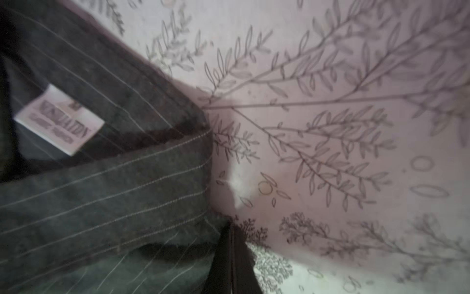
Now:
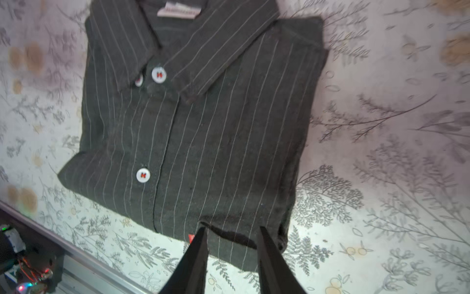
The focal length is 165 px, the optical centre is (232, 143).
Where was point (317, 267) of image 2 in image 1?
out of view
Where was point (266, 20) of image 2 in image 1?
moved
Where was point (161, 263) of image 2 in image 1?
out of view
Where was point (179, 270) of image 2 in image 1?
on the gripper
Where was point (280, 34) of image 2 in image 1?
moved
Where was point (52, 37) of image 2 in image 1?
out of view
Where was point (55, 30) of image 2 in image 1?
out of view
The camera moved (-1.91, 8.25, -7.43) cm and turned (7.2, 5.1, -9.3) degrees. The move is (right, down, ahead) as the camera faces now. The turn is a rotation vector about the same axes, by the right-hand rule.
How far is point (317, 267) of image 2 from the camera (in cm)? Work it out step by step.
Match in image 1: out of view, so can't triangulate
Depth by eye ≈ 15.8 cm
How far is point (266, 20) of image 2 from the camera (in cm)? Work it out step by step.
Match in image 1: it moved, so can't triangulate
Depth by eye ≈ 12.7 cm
